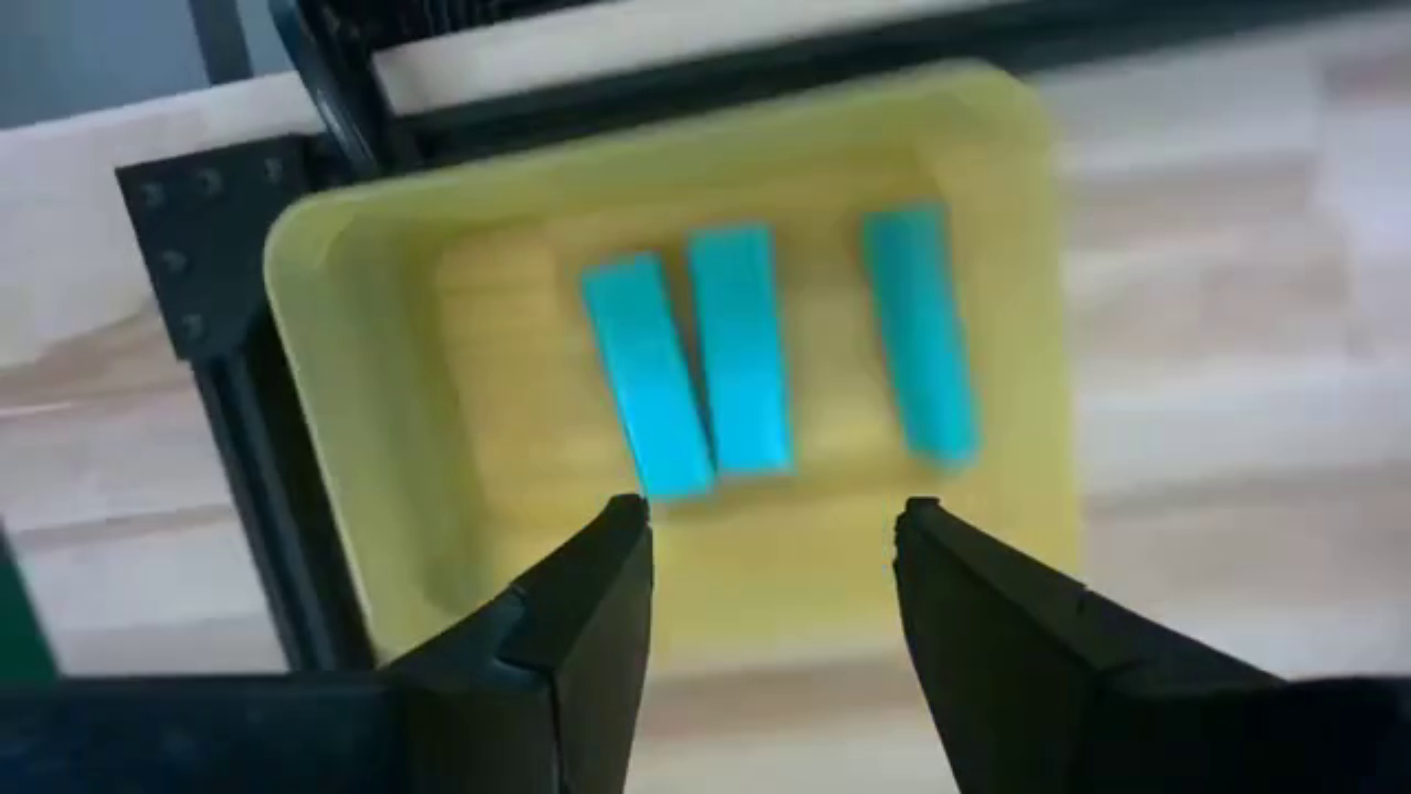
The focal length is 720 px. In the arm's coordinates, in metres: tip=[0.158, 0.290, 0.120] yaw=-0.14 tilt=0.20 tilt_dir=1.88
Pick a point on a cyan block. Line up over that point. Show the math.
Cyan block: pixel (625, 285)
Spot straight below the gripper: (778, 403)
Offset right in the picture ~ -0.046 m
Offset up in the picture ~ 0.036 m
Picture right, in the arm's axes = (cos(yaw), sin(yaw)) = (cos(-0.14), sin(-0.14)) = (0.990, -0.140)
Picture up, in the arm's axes = (-sin(yaw), cos(yaw)) = (0.140, 0.990)
Move = offset right * picture right + offset up * picture up = -0.046 * (0.990, -0.140) + 0.036 * (0.140, 0.990) = (-0.040, 0.042) m
Goal = tip + move = (0.158, 0.290) + (-0.040, 0.042) = (0.118, 0.332) m
Length of the move = sqrt((-0.040)**2 + 0.042**2) = 0.058 m
Lined up already (within 0.02 m)? 0.058 >= 0.02, so no
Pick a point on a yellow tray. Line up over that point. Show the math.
Yellow tray: pixel (424, 265)
Spot straight below the gripper: (778, 403)
Offset right in the picture ~ -0.115 m
Offset up in the picture ~ 0.043 m
Picture right, in the arm's axes = (cos(yaw), sin(yaw)) = (cos(-0.14), sin(-0.14)) = (0.990, -0.140)
Picture up, in the arm's axes = (-sin(yaw), cos(yaw)) = (0.140, 0.990)
Move = offset right * picture right + offset up * picture up = -0.115 * (0.990, -0.140) + 0.043 * (0.140, 0.990) = (-0.108, 0.059) m
Goal = tip + move = (0.158, 0.290) + (-0.108, 0.059) = (0.050, 0.349) m
Length of the move = sqrt((-0.108)**2 + 0.059**2) = 0.123 m
Lined up already (within 0.02 m)? 0.123 >= 0.02, so no
